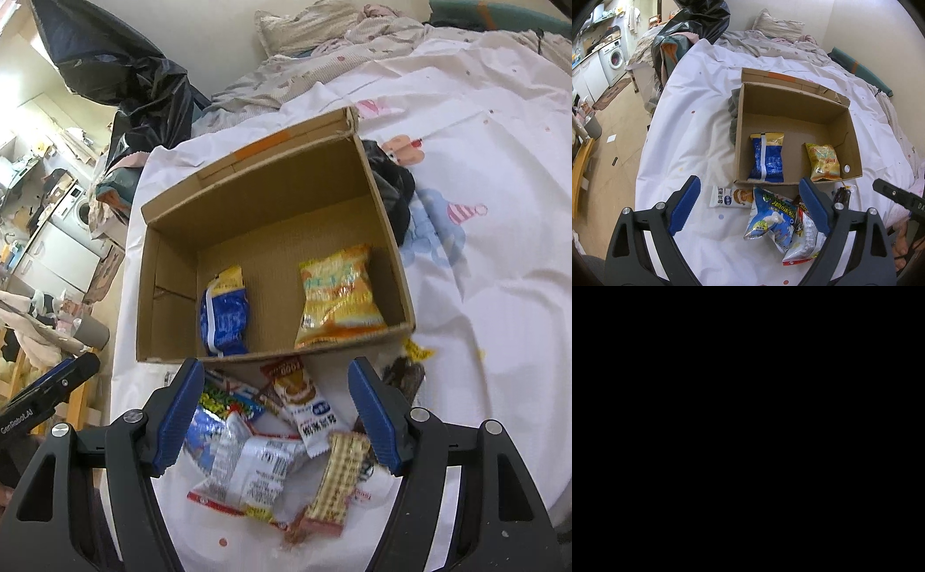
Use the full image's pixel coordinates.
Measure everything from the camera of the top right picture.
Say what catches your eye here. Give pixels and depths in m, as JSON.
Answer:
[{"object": "open brown cardboard box", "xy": [794, 105], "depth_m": 0.304}, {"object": "yellow-orange crinkly snack packet", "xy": [823, 162], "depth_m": 0.283}, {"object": "white sheet", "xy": [696, 136], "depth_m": 0.321}]

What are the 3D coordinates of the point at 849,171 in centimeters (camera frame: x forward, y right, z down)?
(26.4, 25.1, 7.6)

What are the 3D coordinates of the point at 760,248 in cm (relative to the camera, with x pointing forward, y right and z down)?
(19.3, 2.0, 19.8)

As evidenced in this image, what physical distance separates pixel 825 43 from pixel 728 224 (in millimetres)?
2121

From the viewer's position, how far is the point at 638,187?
0.721 feet

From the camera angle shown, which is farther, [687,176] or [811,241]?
[687,176]

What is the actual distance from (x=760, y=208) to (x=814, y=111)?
0.267m

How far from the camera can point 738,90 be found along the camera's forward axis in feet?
1.257

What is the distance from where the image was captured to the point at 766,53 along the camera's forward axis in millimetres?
763

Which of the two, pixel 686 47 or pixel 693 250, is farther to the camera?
pixel 686 47

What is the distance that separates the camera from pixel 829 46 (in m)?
1.222

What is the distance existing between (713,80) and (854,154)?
50.6 centimetres

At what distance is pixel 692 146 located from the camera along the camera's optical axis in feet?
1.000

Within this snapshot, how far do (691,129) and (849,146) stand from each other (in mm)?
410

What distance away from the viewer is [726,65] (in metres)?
0.538

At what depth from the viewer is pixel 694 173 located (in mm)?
269

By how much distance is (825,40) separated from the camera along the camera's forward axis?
1.257 m

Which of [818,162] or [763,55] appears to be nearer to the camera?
[818,162]
